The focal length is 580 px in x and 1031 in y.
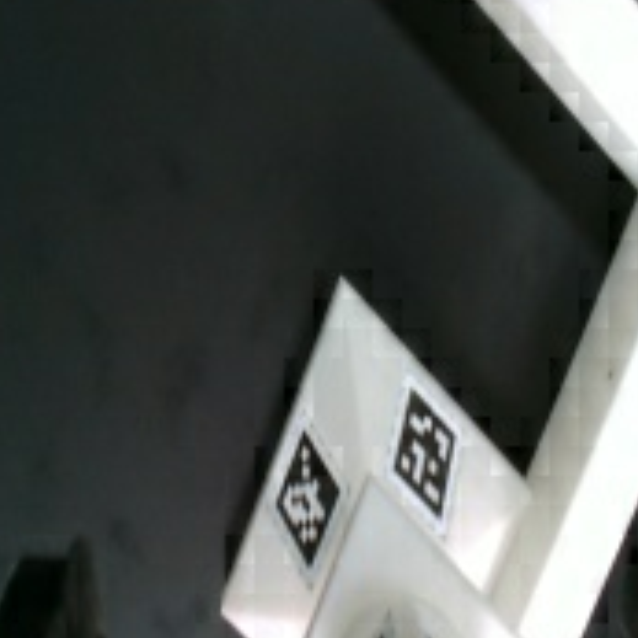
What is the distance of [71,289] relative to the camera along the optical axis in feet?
0.719

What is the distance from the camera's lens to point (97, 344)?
22.2 centimetres

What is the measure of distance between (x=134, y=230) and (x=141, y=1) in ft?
0.153

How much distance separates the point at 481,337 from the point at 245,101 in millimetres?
103

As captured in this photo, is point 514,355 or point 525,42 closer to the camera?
point 525,42

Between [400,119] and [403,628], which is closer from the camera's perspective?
[403,628]

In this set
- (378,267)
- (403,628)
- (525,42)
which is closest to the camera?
(403,628)

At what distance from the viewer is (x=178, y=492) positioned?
0.753ft

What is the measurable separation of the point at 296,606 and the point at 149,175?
104mm

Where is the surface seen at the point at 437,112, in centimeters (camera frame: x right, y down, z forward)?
(4.4, -4.3, 21.4)

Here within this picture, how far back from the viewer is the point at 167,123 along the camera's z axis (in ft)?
0.696

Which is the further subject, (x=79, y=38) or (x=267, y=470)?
(x=267, y=470)

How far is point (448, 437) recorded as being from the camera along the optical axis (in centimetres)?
21.6

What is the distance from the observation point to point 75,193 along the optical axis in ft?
0.704

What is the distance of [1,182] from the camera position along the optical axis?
0.214 metres

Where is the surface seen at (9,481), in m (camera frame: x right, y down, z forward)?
(-0.120, 0.035, 0.228)

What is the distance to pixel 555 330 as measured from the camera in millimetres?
225

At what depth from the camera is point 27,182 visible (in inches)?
8.42

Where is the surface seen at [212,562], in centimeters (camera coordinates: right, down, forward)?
(-4.3, 5.4, 23.3)

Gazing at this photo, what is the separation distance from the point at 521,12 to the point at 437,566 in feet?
0.328

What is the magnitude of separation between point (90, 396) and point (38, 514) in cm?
3.5

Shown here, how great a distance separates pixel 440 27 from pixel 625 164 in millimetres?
71

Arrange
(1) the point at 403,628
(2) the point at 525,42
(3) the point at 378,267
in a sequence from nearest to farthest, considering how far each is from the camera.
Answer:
(1) the point at 403,628 → (2) the point at 525,42 → (3) the point at 378,267
